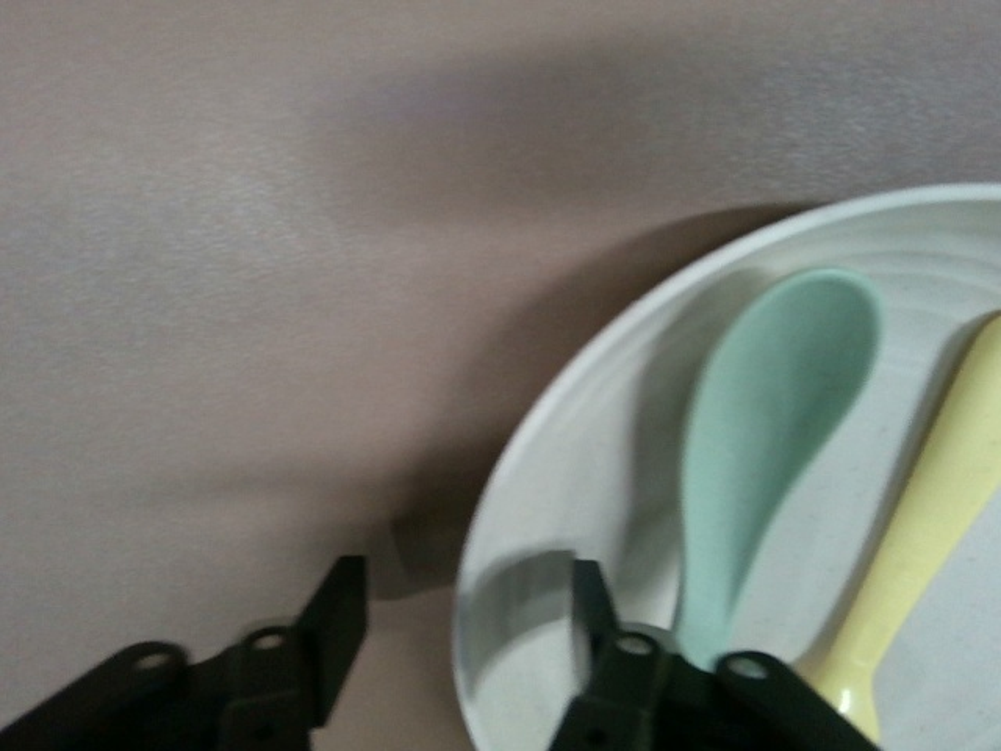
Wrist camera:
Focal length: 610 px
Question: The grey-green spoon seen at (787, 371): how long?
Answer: roughly 7.7 cm

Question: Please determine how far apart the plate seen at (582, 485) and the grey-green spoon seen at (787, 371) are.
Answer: roughly 5.4 cm

